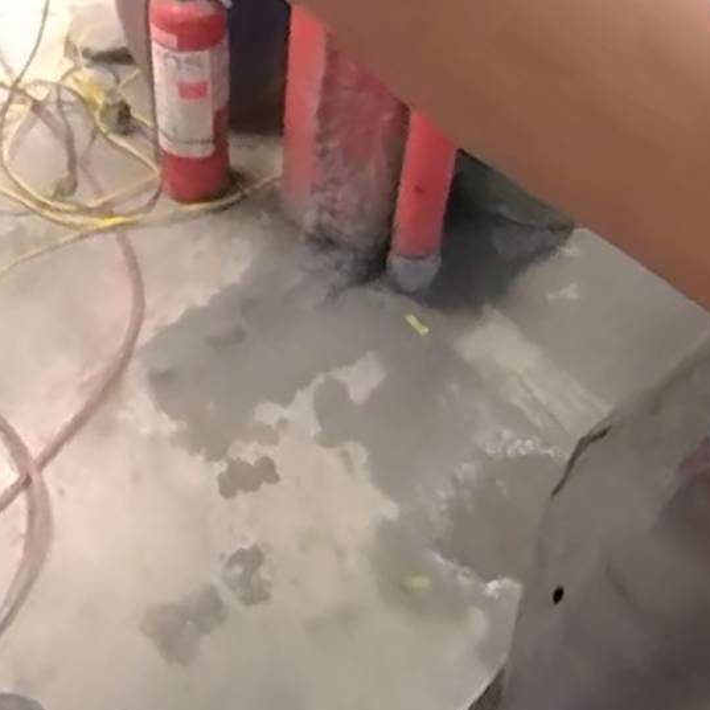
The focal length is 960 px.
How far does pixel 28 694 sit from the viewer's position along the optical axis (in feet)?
4.110

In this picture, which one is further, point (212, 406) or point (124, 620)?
point (212, 406)

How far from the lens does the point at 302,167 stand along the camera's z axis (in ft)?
5.300

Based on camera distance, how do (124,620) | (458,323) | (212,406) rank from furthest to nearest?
(458,323) > (212,406) > (124,620)

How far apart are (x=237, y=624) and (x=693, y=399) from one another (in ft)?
3.288

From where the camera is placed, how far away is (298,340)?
5.428 feet

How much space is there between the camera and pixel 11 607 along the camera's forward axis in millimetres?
1319

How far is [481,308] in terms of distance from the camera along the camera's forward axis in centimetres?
173.9

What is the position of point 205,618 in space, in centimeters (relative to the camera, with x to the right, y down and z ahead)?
(-20.7, 35.4, 135.9)

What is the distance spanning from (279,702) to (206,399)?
46.4 cm

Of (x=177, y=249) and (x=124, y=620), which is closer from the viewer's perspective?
(x=124, y=620)

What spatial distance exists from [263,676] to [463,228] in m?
0.957

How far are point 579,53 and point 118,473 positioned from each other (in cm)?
132.7

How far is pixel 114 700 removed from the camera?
1.270 m

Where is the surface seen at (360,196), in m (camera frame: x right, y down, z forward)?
(0.009, -0.268, 1.602)

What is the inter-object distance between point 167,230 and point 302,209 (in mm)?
262

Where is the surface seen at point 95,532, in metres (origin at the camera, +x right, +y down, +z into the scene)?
(-0.379, 0.255, 1.417)

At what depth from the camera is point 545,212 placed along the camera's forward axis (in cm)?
185.0

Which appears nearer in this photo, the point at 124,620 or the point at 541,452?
the point at 124,620

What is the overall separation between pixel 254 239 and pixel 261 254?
1.22 inches

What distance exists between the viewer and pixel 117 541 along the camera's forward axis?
1.411 m

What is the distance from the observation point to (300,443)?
153.9cm

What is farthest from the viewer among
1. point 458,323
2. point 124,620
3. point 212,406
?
point 458,323
